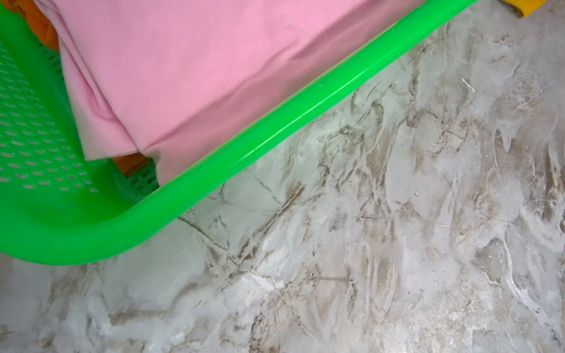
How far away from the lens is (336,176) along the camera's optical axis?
263 mm

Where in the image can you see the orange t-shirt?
(23, 3)

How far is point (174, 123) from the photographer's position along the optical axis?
232 mm

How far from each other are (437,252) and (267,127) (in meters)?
0.185

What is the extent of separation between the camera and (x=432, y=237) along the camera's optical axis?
253 millimetres

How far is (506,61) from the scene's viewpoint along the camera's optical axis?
0.288 meters

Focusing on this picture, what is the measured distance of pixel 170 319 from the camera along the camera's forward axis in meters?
0.238

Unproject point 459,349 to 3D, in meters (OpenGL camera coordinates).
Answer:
(0.149, -0.136, -0.235)

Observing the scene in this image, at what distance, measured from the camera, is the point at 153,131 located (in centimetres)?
23.0

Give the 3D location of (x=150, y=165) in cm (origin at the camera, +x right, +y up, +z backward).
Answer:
(-10.5, 0.7, -25.5)

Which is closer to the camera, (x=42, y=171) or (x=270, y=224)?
(x=42, y=171)

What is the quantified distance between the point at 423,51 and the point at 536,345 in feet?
0.868

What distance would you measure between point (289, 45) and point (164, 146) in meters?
0.116

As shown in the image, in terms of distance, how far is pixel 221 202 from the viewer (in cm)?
25.7

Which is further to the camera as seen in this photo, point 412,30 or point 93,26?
point 93,26

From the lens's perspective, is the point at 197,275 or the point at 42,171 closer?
the point at 42,171

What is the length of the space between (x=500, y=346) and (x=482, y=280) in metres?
0.053

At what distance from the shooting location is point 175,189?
0.162 m
